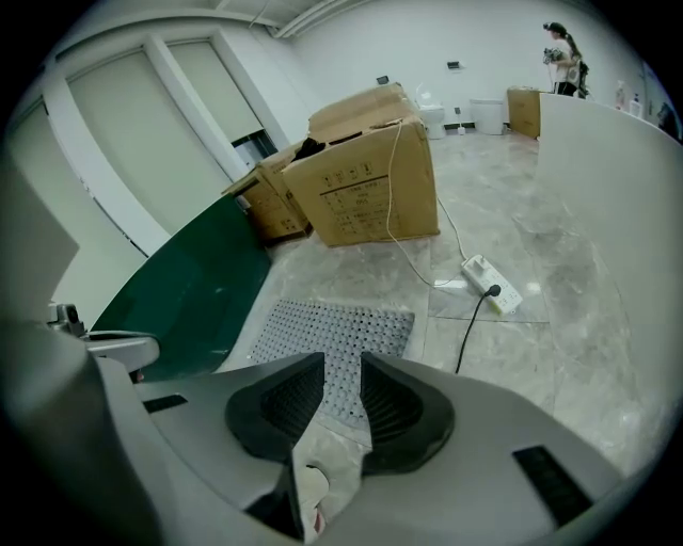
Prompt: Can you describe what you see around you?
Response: You are in a bright room with white walls and a shiny, marble-look floor, where large brown boxes stand near a dark green panel. A grey mat with a pattern of holes lies on the floor in front of your gripper, and a power strip with cables is to its right. A person with dark hair stands in the background at the upper right.

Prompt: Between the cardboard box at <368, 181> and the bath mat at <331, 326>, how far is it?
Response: 21.1 inches.

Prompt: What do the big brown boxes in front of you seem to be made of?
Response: Cardboard

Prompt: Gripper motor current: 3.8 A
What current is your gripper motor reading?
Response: My gripper motor current reads 3.8 A.

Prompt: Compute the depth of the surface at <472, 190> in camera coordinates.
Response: 28.6 inches.

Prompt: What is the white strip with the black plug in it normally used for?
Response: Supplying power to electrical devices

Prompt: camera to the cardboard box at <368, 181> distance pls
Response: 20.5 inches.

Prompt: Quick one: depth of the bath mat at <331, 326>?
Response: 22.4 inches.

